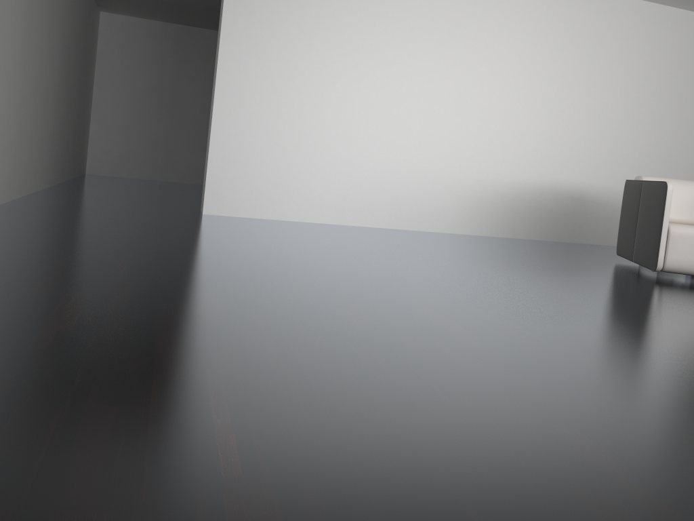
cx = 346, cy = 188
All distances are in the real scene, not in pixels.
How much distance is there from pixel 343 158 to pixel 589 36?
2.79m

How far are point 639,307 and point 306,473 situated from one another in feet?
7.93

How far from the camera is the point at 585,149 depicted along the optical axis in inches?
234

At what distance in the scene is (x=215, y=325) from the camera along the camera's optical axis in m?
1.87

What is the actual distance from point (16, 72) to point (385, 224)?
3162 millimetres

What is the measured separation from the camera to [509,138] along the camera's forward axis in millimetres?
5701

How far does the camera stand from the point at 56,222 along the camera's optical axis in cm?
365

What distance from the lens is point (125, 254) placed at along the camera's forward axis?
9.44 ft

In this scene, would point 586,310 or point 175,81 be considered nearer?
point 586,310

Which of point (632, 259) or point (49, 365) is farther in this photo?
point (632, 259)

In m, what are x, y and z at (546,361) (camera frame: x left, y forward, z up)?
(-0.63, 1.88, -0.54)

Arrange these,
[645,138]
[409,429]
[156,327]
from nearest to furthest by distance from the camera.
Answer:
[409,429], [156,327], [645,138]

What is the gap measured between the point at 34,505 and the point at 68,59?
6.17m

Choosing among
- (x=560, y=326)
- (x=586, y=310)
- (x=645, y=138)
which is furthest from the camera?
(x=645, y=138)

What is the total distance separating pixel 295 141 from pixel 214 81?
0.85 m

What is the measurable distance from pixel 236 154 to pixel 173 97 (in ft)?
13.4

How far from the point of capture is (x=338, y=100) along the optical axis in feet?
17.0

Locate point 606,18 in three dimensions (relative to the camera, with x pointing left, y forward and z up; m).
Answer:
(-2.57, 5.91, 1.68)

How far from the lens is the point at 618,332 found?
7.75ft

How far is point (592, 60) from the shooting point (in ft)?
19.3

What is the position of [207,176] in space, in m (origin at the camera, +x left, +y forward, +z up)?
(1.16, 4.93, 0.11)

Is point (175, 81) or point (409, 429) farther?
point (175, 81)

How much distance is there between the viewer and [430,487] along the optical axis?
1052 millimetres
